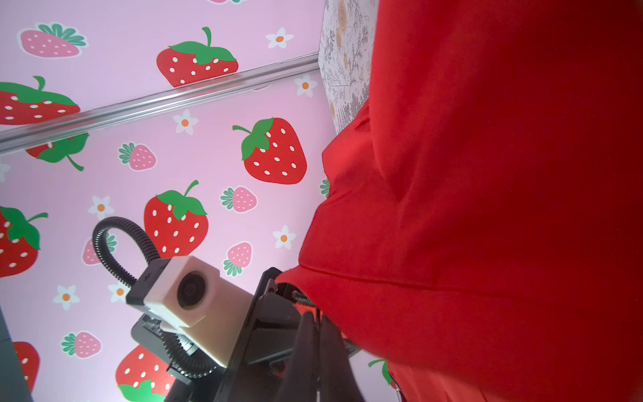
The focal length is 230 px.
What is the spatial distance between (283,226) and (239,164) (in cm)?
20.2

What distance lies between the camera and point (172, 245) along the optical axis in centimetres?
60.9

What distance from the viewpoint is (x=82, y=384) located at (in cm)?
57.9

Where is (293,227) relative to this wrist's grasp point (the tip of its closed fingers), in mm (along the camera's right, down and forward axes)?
(-71, 30, 555)

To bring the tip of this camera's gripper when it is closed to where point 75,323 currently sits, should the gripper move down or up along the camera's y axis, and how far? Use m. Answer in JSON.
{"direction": "down", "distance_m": 0.249}

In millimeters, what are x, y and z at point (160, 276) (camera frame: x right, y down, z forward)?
(-100, 47, 144)

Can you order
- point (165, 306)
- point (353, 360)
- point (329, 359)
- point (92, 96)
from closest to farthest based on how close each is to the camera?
point (329, 359), point (165, 306), point (92, 96), point (353, 360)

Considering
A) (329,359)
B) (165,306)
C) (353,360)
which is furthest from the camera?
(353,360)

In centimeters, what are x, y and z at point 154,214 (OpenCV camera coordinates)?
(-43.8, 4.1, 60.2)

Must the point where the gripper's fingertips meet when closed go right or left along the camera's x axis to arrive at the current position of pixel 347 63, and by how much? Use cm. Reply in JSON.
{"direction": "right", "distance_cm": 4.8}

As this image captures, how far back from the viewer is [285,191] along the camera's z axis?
643mm

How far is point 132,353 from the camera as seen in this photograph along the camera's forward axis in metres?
0.59

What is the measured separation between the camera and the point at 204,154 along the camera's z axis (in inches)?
24.30

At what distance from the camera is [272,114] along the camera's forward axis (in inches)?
25.01

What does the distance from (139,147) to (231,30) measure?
0.38 meters

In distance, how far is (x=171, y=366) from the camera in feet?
0.57

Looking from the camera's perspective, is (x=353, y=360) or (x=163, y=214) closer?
(x=163, y=214)

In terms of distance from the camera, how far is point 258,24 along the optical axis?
1.508ft

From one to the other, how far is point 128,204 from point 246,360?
2.110 ft

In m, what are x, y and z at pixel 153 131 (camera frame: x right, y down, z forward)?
(-0.438, -0.164, 0.600)

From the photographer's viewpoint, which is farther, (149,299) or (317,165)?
(317,165)

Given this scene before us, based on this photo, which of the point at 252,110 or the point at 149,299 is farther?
the point at 252,110

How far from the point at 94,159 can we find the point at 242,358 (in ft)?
2.34

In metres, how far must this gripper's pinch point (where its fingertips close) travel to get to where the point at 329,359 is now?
0.03

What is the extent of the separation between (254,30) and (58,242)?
685 mm

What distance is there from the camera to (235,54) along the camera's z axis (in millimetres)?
522

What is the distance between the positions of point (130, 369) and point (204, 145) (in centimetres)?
58.1
